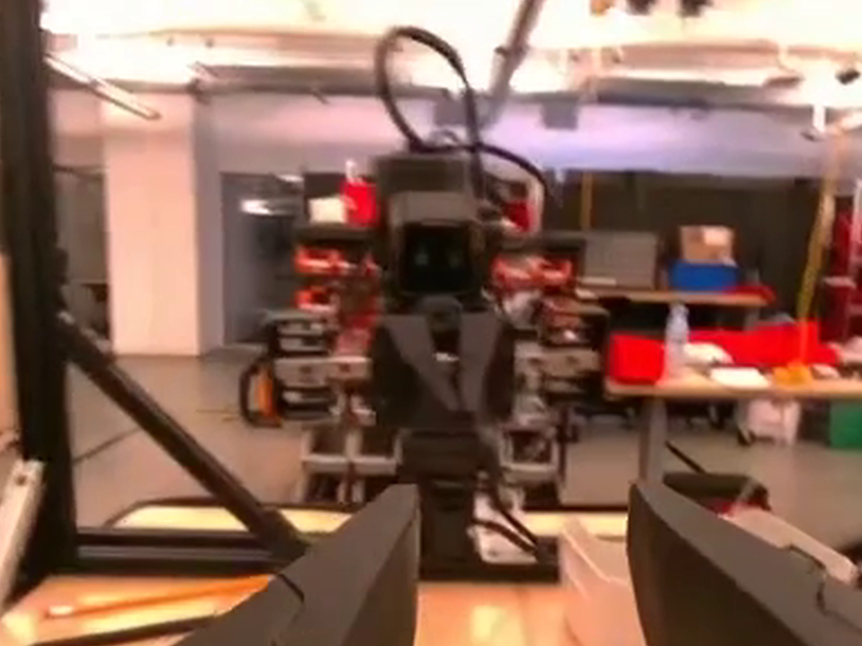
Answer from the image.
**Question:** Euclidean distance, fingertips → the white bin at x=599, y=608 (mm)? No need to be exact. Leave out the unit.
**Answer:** 434

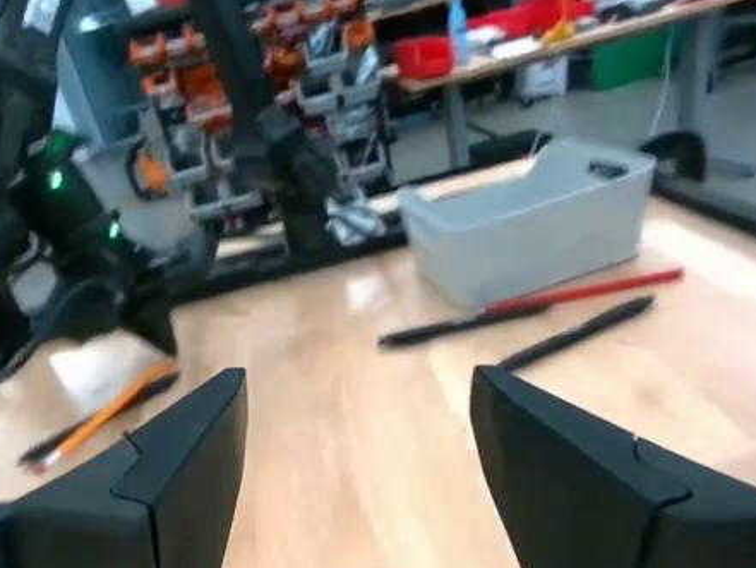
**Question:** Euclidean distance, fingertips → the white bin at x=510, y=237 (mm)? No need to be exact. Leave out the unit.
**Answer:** 377

